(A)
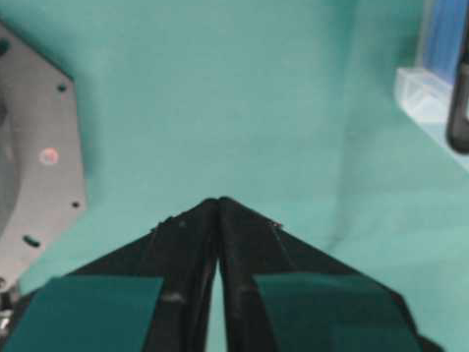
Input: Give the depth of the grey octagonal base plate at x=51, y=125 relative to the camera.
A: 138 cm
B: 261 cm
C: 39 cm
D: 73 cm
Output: C
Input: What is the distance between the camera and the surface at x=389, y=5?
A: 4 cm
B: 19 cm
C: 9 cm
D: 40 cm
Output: D
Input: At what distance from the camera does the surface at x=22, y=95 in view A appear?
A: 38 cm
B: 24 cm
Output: A
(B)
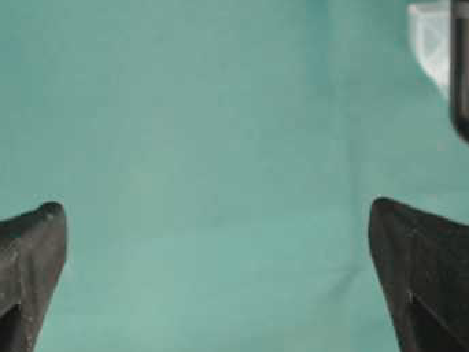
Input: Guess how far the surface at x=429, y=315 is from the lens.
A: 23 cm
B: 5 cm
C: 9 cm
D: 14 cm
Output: D
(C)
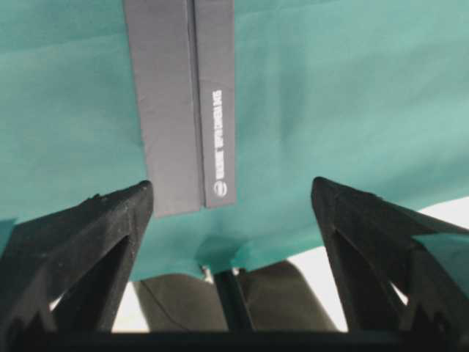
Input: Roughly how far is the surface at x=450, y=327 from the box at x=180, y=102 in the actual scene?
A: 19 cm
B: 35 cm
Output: A
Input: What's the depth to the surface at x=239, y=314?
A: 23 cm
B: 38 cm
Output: B
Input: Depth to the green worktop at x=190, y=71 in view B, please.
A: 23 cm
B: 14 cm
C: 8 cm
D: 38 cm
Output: D
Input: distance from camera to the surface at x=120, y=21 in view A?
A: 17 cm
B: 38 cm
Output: B
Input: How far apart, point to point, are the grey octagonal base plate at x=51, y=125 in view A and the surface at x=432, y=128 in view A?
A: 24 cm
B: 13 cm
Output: A
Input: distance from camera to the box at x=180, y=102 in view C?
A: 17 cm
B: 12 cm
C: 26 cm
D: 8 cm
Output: C
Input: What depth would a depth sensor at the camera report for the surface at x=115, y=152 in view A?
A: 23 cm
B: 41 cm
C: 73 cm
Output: B
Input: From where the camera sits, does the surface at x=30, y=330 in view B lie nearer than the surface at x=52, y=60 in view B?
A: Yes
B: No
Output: A
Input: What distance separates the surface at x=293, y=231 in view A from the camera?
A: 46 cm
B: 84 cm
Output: A
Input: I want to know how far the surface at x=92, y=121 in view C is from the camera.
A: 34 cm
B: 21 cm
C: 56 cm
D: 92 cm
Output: A
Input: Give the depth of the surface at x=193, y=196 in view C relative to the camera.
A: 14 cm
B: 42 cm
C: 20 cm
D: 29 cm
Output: D
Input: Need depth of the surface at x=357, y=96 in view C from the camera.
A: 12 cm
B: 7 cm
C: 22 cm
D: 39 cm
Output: D
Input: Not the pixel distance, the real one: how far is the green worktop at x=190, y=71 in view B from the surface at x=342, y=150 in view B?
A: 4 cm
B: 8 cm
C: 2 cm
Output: B
